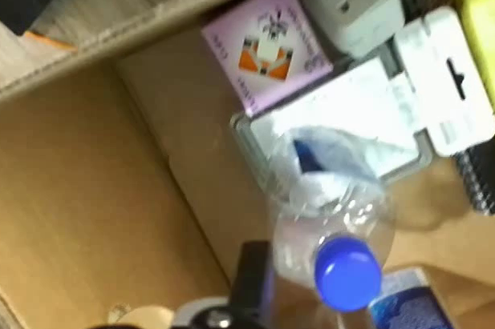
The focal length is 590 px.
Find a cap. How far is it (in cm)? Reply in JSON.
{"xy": [348, 271], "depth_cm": 26.2}
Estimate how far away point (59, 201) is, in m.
0.263
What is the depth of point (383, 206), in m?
0.313
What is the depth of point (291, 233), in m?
0.299
